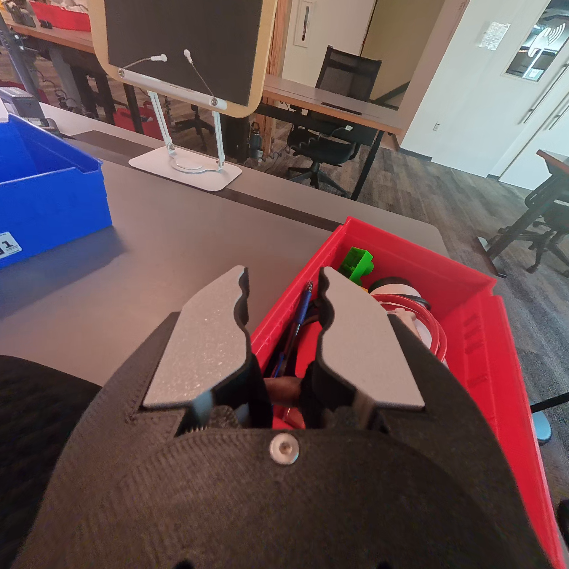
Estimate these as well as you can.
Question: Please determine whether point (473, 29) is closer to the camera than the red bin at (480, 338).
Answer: No.

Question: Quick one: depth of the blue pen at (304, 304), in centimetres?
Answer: Depth: 25.7 cm.

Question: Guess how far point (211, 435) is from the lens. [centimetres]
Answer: Estimated at 5.2 cm.

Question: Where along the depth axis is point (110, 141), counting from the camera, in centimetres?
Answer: Estimated at 60.9 cm.

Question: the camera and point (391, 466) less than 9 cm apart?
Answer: Yes.

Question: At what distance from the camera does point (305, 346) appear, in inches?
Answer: Estimated at 11.0 in.

